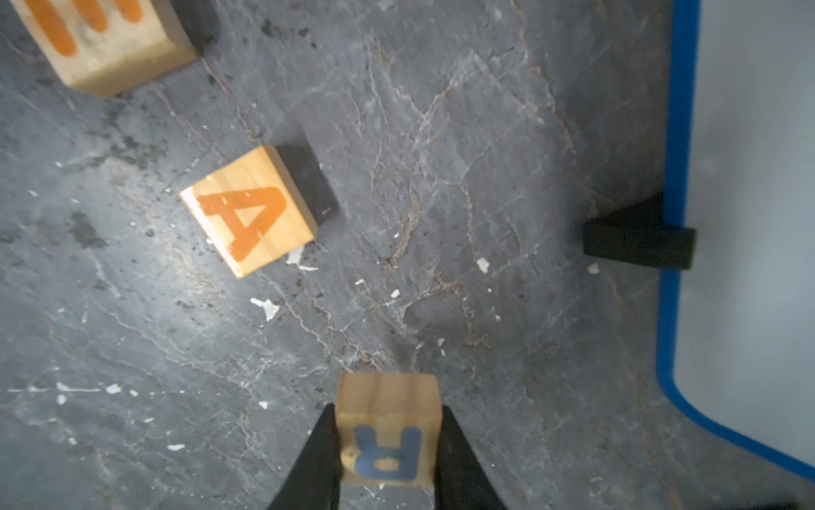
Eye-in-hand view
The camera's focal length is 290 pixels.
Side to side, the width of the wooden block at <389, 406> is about 2.8 cm.
